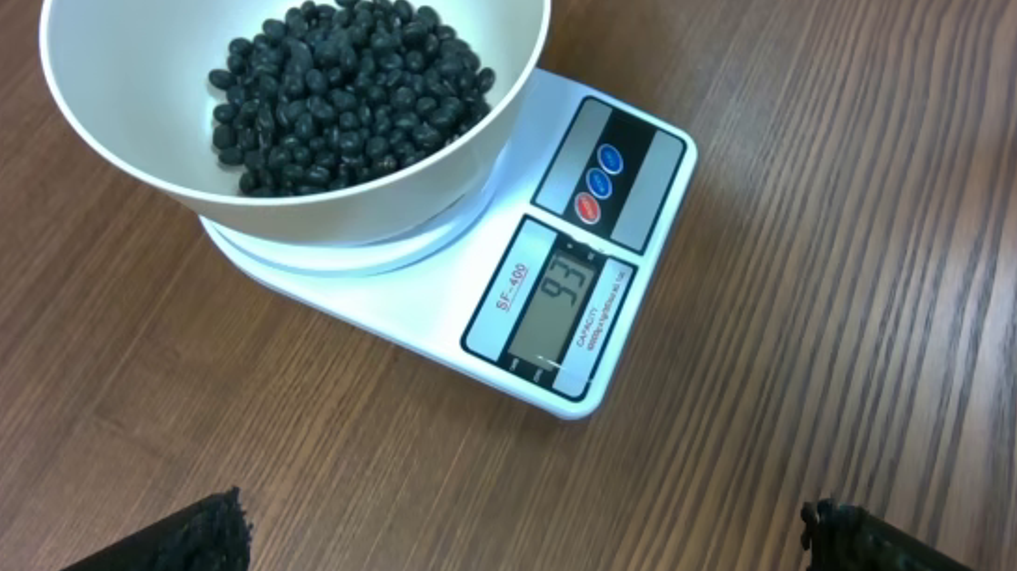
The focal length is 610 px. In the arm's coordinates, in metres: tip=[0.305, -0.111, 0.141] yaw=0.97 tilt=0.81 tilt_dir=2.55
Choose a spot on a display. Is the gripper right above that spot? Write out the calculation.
Display: at (568, 278)
Going straight down, the gripper lands at: (540, 536)
Offset right in the image ≈ 0.010 m
Offset up in the image ≈ 0.105 m
Image right, in the arm's axes = (cos(yaw), sin(yaw)) = (cos(0.97), sin(0.97)) = (0.565, 0.825)
Image up, in the arm's axes = (-sin(yaw), cos(yaw)) = (-0.825, 0.565)
Move = offset right × image right + offset up × image up = 0.010 × (0.565, 0.825) + 0.105 × (-0.825, 0.565) = (-0.081, 0.068) m
New position = tip + move = (0.305, -0.111) + (-0.081, 0.068) = (0.224, -0.043) m
Length of the move = √((-0.081)² + 0.068²) = 0.106 m
Lined up (within 0.02 m)? 0.106 ≥ 0.02, so no
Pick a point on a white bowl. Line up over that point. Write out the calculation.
White bowl: at (137, 34)
Going straight down, the gripper lands at: (540, 536)
Offset right in the image ≈ -0.157 m
Offset up in the image ≈ 0.178 m
Image right, in the arm's axes = (cos(yaw), sin(yaw)) = (cos(0.97), sin(0.97)) = (0.565, 0.825)
Image up, in the arm's axes = (-sin(yaw), cos(yaw)) = (-0.825, 0.565)
Move = offset right × image right + offset up × image up = -0.157 × (0.565, 0.825) + 0.178 × (-0.825, 0.565) = (-0.236, -0.029) m
New position = tip + move = (0.305, -0.111) + (-0.236, -0.029) = (0.069, -0.140) m
Length of the move = √((-0.236)² + (-0.029)²) = 0.238 m
Lined up to begin with (within 0.02 m)? 0.238 ≥ 0.02, so no
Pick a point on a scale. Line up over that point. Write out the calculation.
Scale: at (506, 290)
Going straight down, the gripper lands at: (540, 536)
Offset right in the image ≈ -0.016 m
Offset up in the image ≈ 0.098 m
Image right, in the arm's axes = (cos(yaw), sin(yaw)) = (cos(0.97), sin(0.97)) = (0.565, 0.825)
Image up, in the arm's axes = (-sin(yaw), cos(yaw)) = (-0.825, 0.565)
Move = offset right × image right + offset up × image up = -0.016 × (0.565, 0.825) + 0.098 × (-0.825, 0.565) = (-0.090, 0.042) m
New position = tip + move = (0.305, -0.111) + (-0.090, 0.042) = (0.215, -0.069) m
Length of the move = √((-0.090)² + 0.042²) = 0.099 m
Lined up to begin with (within 0.02 m)? 0.099 ≥ 0.02, so no
